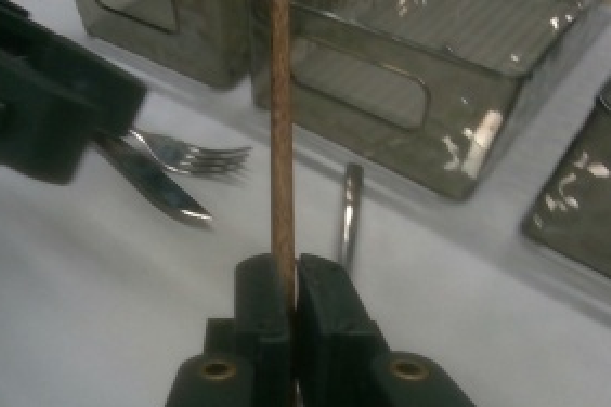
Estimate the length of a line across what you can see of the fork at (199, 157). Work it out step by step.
Actual span: about 6.0 cm
Endpoints: (145, 150), (244, 164)
Apparent span = sqrt((244 - 145)^2 + (164 - 150)^2) = 100 px
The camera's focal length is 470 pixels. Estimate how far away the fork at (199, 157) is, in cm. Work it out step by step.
Distance = focal length * actual span / apparent span = 470 * 6.0 / 100 = 28.2 cm
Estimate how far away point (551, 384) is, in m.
0.192
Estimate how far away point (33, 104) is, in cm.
10.7
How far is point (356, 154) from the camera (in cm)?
27.7
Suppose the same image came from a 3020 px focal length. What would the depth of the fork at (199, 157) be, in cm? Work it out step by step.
Distance = focal length * actual span / apparent span = 3020 * 6.0 / 100 = 181.2 cm
